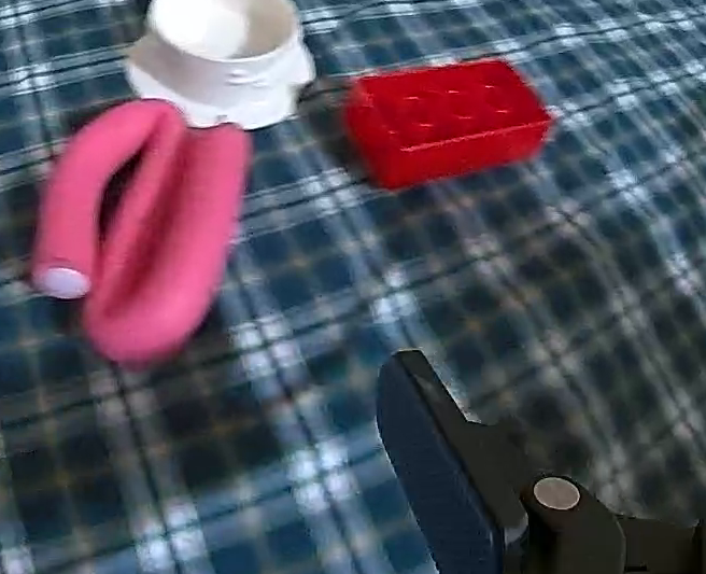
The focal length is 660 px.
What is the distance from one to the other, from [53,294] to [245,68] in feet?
0.301

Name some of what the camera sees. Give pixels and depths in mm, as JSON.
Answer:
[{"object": "folded pink foam roller", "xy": [144, 233], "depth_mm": 156}, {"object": "red brick", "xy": [446, 122], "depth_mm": 200}]

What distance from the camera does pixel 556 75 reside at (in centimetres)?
26.2

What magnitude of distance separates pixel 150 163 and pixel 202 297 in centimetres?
4.3

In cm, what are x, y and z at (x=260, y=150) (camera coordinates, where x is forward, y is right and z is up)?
(20.3, -2.8, 4.3)

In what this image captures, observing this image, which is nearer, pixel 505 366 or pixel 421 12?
pixel 505 366

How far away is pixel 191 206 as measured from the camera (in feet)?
0.512

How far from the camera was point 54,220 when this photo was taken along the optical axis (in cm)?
14.9

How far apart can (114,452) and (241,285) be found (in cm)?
5.6

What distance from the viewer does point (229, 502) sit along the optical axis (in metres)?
0.146

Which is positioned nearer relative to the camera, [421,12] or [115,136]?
[115,136]

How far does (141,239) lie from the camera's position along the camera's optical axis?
0.155m

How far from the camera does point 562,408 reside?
180 mm

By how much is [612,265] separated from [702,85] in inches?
5.86

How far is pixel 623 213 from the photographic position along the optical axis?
0.226 m

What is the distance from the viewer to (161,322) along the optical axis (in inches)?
5.65

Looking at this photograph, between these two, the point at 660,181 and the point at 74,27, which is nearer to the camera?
the point at 74,27

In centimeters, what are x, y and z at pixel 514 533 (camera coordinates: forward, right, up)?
(8.0, 2.2, -3.2)
